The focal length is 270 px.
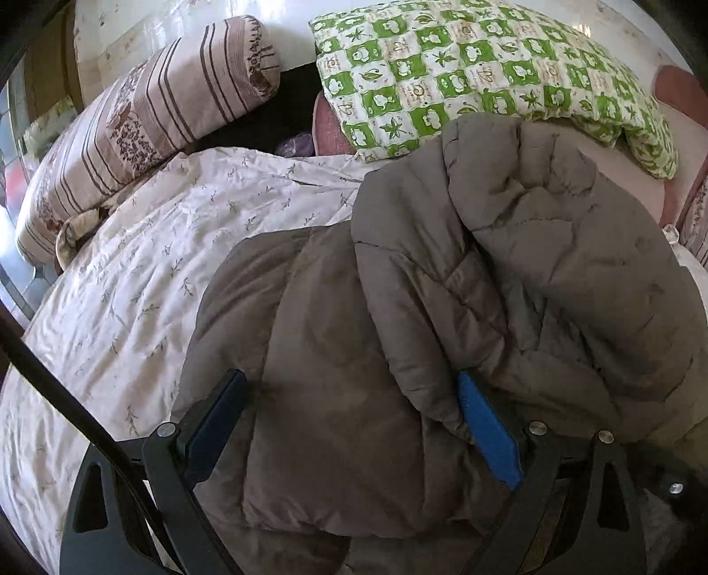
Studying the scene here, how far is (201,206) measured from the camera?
1.073 feet

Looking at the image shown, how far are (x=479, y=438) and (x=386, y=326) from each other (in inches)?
2.20

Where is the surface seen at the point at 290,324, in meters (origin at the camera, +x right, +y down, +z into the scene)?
(-0.028, 0.013, 0.121)

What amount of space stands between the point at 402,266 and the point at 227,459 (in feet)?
0.371

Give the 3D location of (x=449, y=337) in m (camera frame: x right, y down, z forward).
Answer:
(0.038, 0.016, 0.102)

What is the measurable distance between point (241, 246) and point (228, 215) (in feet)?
0.608

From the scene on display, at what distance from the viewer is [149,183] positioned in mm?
341

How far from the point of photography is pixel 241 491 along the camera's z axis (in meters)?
0.082

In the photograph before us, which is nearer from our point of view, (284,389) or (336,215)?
(284,389)

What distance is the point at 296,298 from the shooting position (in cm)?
13.1

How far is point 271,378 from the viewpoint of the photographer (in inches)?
4.21

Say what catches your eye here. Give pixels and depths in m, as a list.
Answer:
- jacket (336, 398): 0.096 m

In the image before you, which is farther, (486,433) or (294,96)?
(294,96)

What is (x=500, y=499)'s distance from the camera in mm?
70

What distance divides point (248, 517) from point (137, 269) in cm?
32.2

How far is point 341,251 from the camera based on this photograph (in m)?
0.148

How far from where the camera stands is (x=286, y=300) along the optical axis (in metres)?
0.132

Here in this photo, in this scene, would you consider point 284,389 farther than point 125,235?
No
